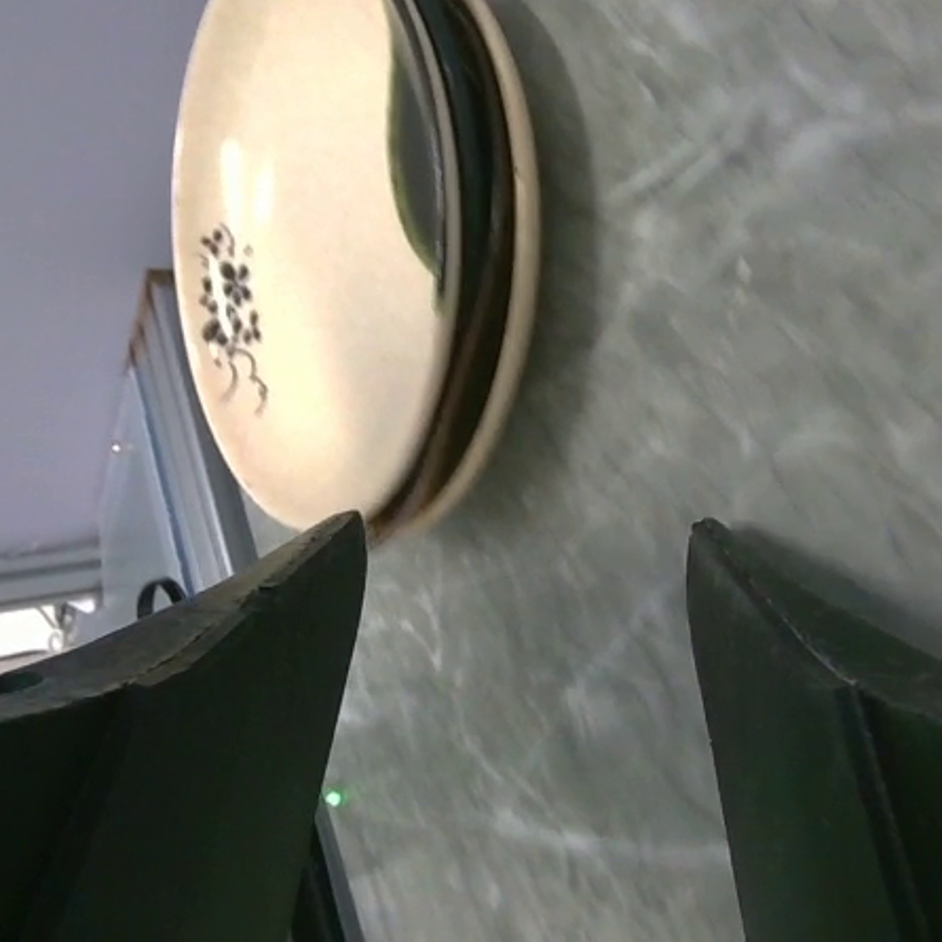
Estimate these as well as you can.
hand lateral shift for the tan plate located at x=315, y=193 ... Left by 5.9 cm
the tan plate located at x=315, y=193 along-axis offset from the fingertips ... 11.1 cm
